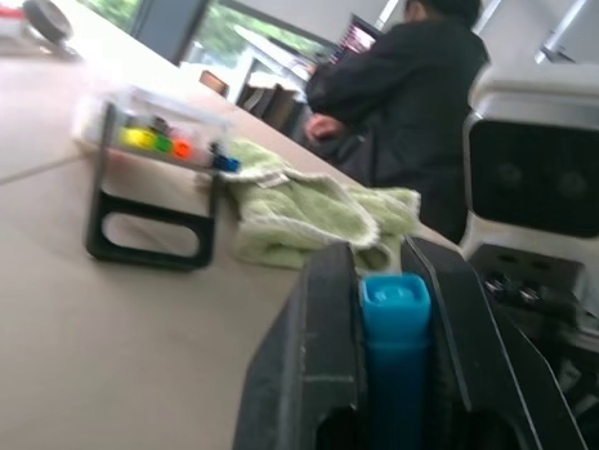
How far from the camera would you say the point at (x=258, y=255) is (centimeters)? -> 36.2 centimeters.
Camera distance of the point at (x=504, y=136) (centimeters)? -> 13.8 centimeters.
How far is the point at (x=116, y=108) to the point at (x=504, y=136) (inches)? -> 8.9 inches.
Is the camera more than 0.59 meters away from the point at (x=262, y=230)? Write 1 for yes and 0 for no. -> 0
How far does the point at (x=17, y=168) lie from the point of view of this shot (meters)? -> 0.317 meters.
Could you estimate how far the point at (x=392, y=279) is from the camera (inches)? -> 3.0 inches.
